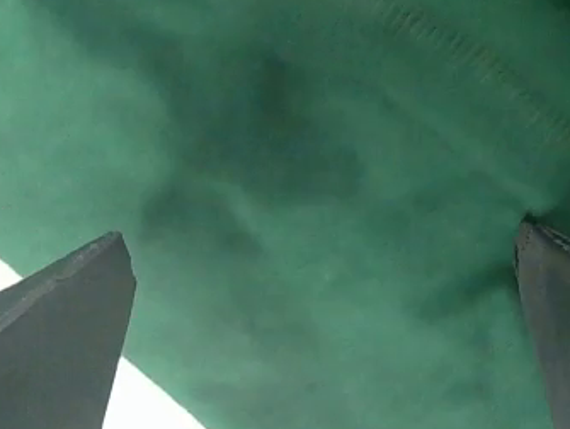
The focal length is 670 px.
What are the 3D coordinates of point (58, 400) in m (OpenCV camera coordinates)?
(-0.037, 0.030, 0.113)

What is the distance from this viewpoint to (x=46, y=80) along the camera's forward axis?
0.541ft

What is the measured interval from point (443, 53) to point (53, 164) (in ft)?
0.336

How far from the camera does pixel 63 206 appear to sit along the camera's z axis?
0.581 feet

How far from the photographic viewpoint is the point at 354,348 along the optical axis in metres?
0.177

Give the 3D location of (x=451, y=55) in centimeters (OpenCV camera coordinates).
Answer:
(3.4, -3.2, 13.1)

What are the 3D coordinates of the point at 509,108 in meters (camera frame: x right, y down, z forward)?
(0.045, -0.021, 0.131)

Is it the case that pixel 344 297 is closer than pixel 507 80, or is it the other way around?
pixel 507 80

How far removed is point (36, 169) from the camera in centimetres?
17.6

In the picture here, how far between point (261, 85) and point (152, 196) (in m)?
0.040

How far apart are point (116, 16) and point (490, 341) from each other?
0.118 meters

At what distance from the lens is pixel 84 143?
0.168 m

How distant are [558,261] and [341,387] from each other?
0.264 feet

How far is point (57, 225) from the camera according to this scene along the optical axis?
180 millimetres

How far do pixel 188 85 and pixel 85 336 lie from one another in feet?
0.203

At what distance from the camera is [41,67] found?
164 millimetres

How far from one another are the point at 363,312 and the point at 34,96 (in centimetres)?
9.9

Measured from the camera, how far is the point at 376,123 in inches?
5.90

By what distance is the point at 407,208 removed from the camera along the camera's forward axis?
15.5 cm

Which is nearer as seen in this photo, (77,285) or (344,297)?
(77,285)

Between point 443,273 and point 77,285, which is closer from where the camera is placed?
point 77,285
